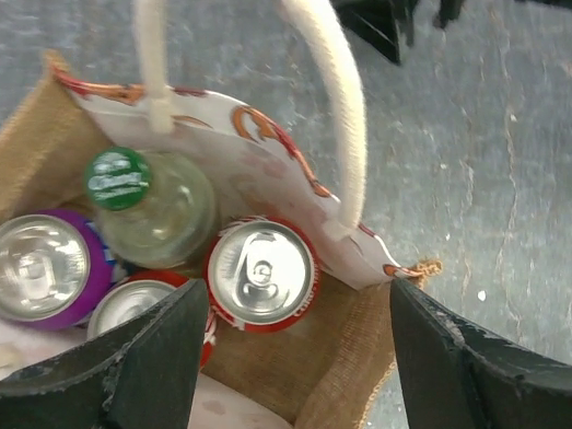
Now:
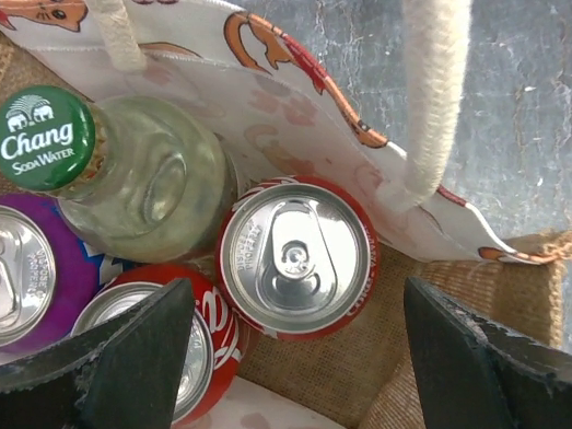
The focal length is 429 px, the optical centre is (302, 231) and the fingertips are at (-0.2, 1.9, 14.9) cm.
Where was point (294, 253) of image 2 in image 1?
[261, 268]
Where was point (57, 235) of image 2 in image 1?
[91, 242]
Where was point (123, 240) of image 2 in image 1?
[145, 250]
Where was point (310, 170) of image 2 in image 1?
[277, 211]
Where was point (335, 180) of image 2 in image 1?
[294, 220]
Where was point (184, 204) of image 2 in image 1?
[189, 228]
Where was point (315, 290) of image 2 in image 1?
[274, 295]
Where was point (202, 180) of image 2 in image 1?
[203, 213]
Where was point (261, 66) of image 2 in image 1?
[253, 138]
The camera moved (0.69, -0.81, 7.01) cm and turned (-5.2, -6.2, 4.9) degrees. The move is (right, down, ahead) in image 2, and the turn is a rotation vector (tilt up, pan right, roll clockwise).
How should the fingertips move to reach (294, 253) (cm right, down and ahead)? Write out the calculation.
Same point in image 1: (261, 268)
Lens distortion: small
Without the rotation = (261, 268) rotated by (5.2, 6.2, -4.9) degrees = (309, 230)
Parallax in y = 230 − 253 = -23 px
Pixels from centre = 230 − 231 = -1 px
Depth = (focal length × move down − pixels from centre × move ahead) ÷ parallax = (429 × (-0.81) − (-1) × 7.01) ÷ (-23) = (-347.49 − (-7.01)) ÷ (-23) = -340.48 ÷ (-23) = 14.8 cm
Right of the camera = (x − centre x) × depth ÷ focal length = (294 − 302) × 14.8 ÷ 429 = -0.3 cm
Down from the camera = (y − centre y) × depth ÷ focal length = (253 − 231) × 14.8 ÷ 429 = 0.8 cm
From the fingertips = (right, down, depth) − fingertips = (-0.3, 0.8, 14.8) − (-0.2, 1.9, 14.9) = (-0.1, -1.1, -0.1) cm
Is that point where the fingertips would close? maybe
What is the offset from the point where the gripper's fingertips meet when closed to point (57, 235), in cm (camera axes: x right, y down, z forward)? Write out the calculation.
Same point in image 1: (91, 242)
Lens distortion: small
Without the rotation = (91, 242) rotated by (5.2, 6.2, -4.9) degrees = (146, 219)
Parallax in x = 146 − 57 = 89 px
Pixels from centre = 146 − 302 = -156 px
Depth = (focal length × move right − pixels from centre × move ahead) ÷ parallax = (429 × 0.69 − (-156) × 7.01) ÷ 89 = (296.01 − (-1093.56)) ÷ 89 = 1389.57 ÷ 89 = 15.6 cm
Right of the camera = (x − centre x) × depth ÷ focal length = (57 − 302) × 15.6 ÷ 429 = -8.9 cm
Down from the camera = (y − centre y) × depth ÷ focal length = (235 − 231) × 15.6 ÷ 429 = 0.1 cm
From the fingertips = (right, down, depth) − fingertips = (-8.9, 0.1, 15.6) − (-0.2, 1.9, 14.9) = (-8.7, -1.8, 0.7) cm
Is that point where the fingertips would close? no
